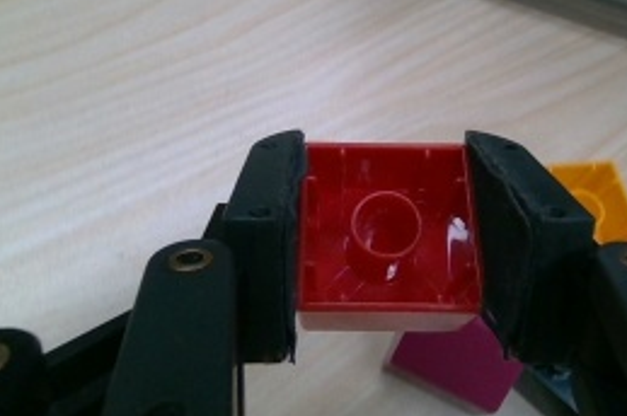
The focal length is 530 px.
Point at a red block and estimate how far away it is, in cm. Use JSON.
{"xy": [383, 228], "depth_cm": 9.9}
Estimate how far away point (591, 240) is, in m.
0.076
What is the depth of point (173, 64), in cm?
20.7
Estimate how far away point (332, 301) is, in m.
0.090
